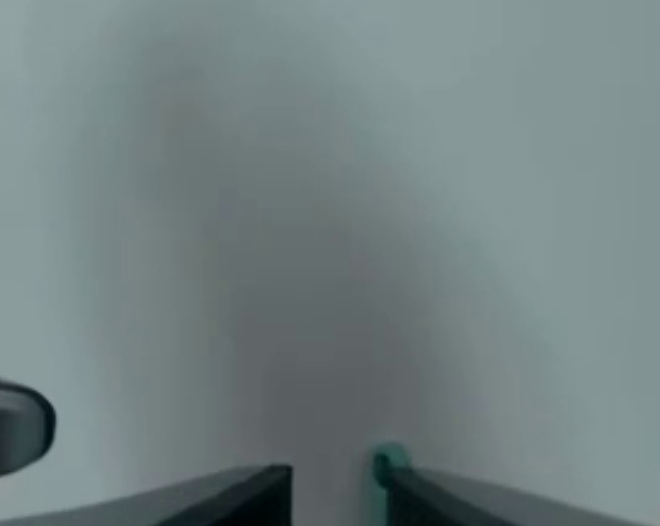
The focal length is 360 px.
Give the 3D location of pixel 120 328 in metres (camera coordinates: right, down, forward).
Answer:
(-0.134, 0.041, 0.214)

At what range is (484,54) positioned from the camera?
19.2 centimetres

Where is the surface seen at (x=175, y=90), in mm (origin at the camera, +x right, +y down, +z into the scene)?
(-97, -109, 210)

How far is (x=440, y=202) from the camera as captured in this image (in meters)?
0.20

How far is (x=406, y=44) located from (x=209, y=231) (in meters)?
0.16

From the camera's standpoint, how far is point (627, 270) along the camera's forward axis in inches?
7.17

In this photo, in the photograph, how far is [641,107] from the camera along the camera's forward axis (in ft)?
0.59

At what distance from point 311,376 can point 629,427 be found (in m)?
0.21

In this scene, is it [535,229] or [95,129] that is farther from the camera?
[95,129]

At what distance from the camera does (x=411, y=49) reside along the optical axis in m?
0.20

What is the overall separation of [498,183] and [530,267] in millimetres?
51

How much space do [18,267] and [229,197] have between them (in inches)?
6.86

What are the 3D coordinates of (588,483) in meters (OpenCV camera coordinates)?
(0.166, 0.141, 0.182)

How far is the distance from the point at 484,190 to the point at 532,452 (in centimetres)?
15.9

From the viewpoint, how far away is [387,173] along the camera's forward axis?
0.20 metres

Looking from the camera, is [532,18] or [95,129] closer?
[532,18]

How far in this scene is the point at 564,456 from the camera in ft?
0.61

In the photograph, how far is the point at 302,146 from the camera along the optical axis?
0.666 feet

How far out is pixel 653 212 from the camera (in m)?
0.18

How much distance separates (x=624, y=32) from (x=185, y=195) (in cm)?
30.3
